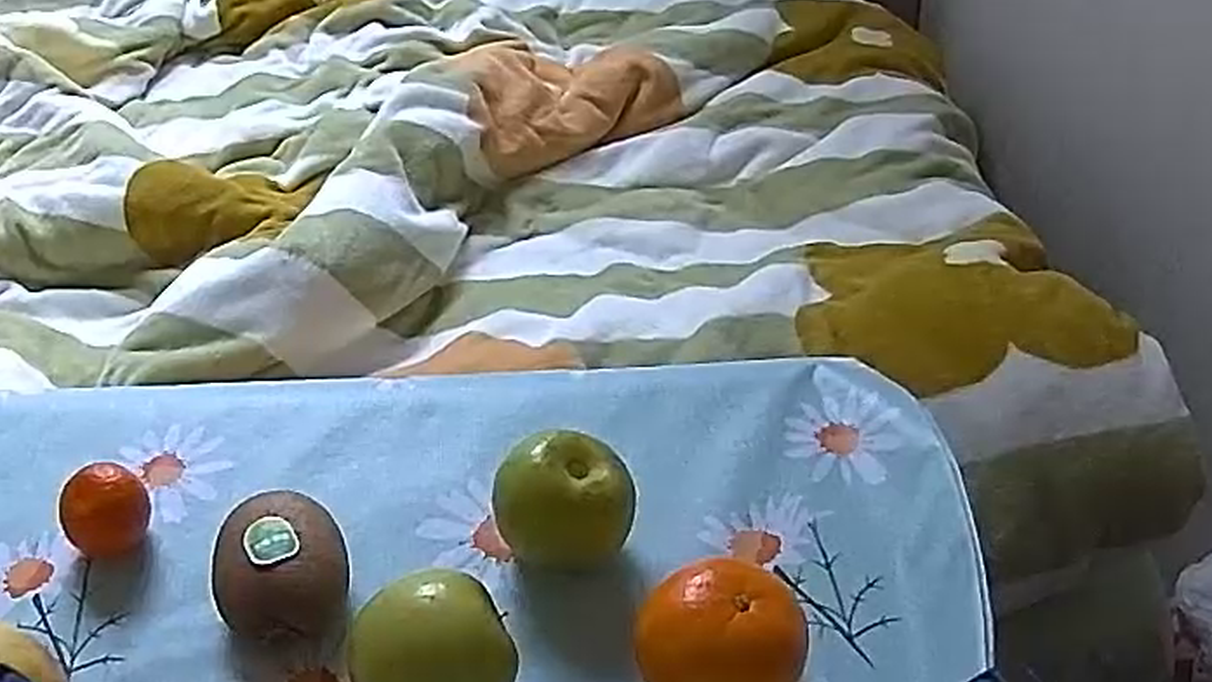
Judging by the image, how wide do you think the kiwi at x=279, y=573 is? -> 4.9 cm
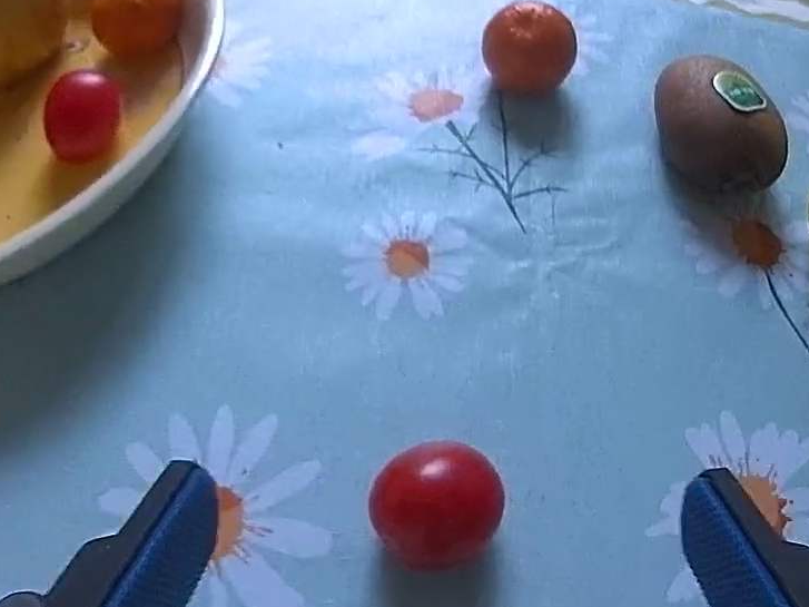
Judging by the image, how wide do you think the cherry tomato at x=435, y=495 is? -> 3.2 cm
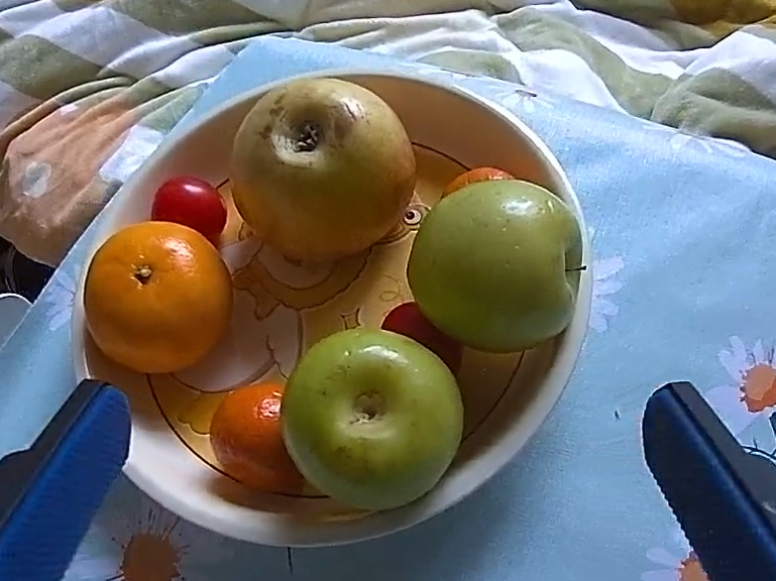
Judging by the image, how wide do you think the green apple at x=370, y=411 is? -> 5.0 cm
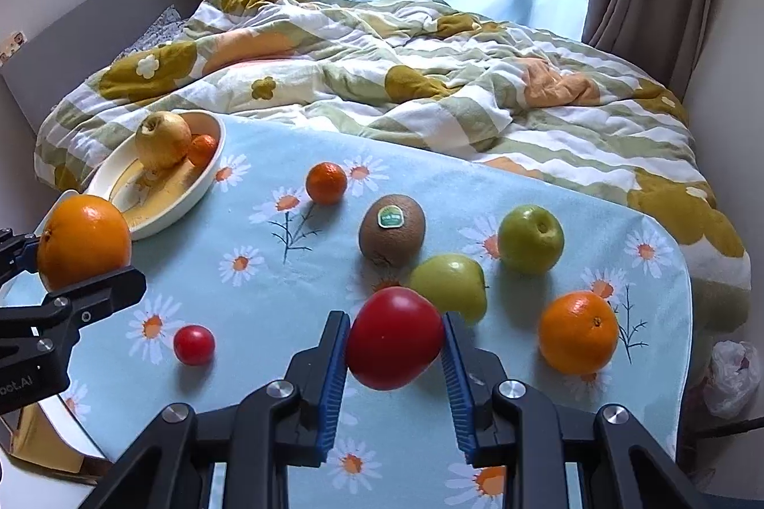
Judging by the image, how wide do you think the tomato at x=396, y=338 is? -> 2.8 cm
